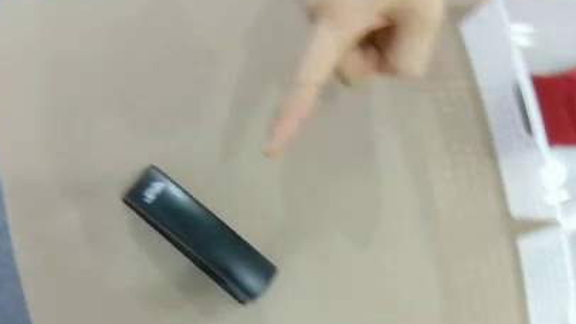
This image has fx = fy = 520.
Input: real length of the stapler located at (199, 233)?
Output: 11.4 cm
